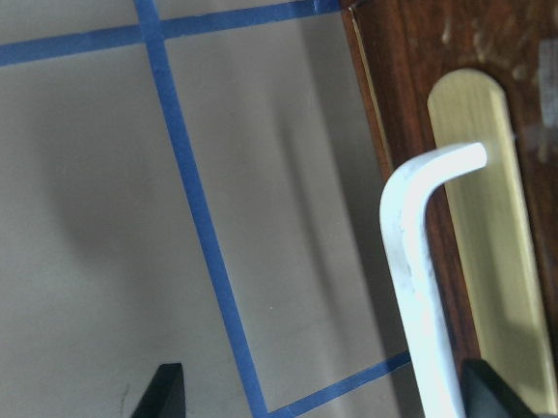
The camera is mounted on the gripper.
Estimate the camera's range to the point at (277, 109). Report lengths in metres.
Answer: About 0.270 metres from the camera.
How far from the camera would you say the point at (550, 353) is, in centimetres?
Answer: 16.4 centimetres from the camera.
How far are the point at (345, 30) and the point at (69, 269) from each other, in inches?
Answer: The distance is about 8.4 inches.
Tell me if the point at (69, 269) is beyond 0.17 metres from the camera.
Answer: Yep.
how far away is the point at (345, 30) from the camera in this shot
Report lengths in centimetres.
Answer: The point at (345, 30) sits about 28.1 centimetres away.
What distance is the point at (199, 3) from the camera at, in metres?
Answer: Somewhere near 0.251 metres.
